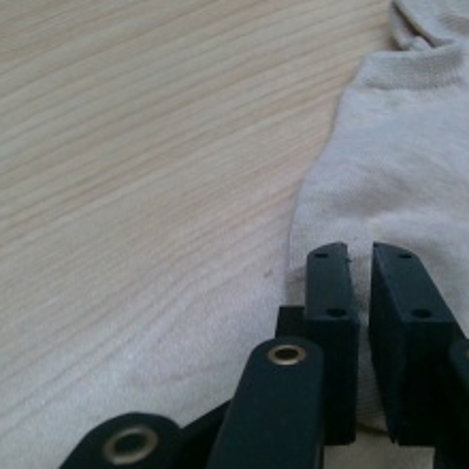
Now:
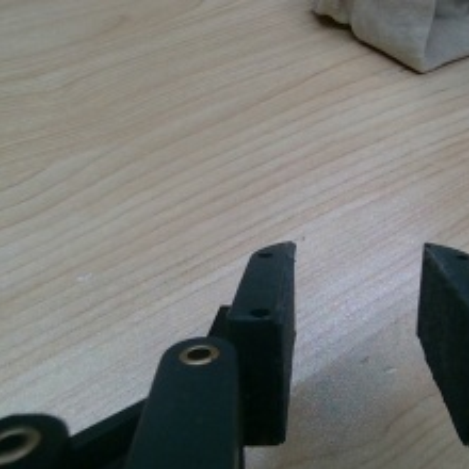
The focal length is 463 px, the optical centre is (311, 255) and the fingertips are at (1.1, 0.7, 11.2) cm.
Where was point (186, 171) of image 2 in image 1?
[93, 89]
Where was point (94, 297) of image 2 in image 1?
out of view
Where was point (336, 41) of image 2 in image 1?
out of view
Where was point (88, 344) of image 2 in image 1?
out of view
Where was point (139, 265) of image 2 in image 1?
[37, 185]
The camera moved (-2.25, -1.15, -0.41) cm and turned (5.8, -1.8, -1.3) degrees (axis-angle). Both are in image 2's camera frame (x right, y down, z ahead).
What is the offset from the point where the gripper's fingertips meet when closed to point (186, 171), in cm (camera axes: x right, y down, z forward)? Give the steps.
In image 1: (93, 89)
Lens distortion: small
With the camera's turn undone = (93, 89) rotated by (-5.8, 1.8, 1.3) degrees = (120, 138)
Parallax in x = 120 - 186 = -66 px
Pixels from centre = 120 - 311 = -191 px
Depth = (focal length × move right - pixels from centre × move ahead) / parallax = (463 × (-2.25) - (-191) × (-0.41)) / (-66) = (-1041.75 - 78.31) / (-66) = -1120.06 / (-66) = 17.0 cm
Right of the camera = (x - centre x) × depth / focal length = (186 - 311) × 17.0 / 463 = -4.6 cm
Down from the camera = (y - centre y) × depth / focal length = (171 - 255) × 17.0 / 463 = -3.1 cm
Offset = (right, down, depth) - fingertips = (-4.6, -3.1, 17.0) - (1.1, 0.7, 11.2) = (-5.7, -3.8, 5.8) cm
Between the fingers? no
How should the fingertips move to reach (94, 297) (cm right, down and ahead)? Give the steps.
In image 1: out of view, so can't triangulate
Depth by eye ≈ 13.3 cm
Right of the camera = (x - centre x) × depth / focal length = (94 - 311) × 13.3 / 463 = -6.2 cm
Down from the camera = (y - centre y) × depth / focal length = (297 - 255) × 13.3 / 463 = 1.2 cm
Offset = (right, down, depth) - fingertips = (-6.2, 1.2, 13.3) - (1.1, 0.7, 11.2) = (-7.3, 0.5, 2.1) cm
Between the fingers? no
